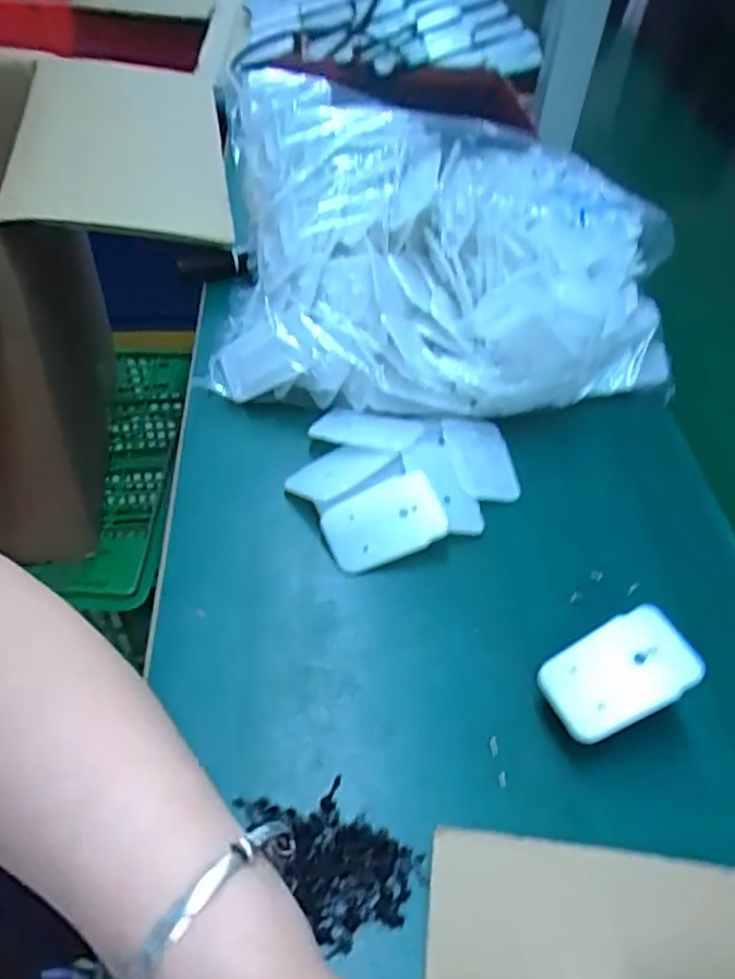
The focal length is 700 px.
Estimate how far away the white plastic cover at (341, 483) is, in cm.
44.0
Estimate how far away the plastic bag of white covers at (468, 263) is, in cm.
52.3
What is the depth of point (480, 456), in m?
0.46
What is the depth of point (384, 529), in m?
0.41
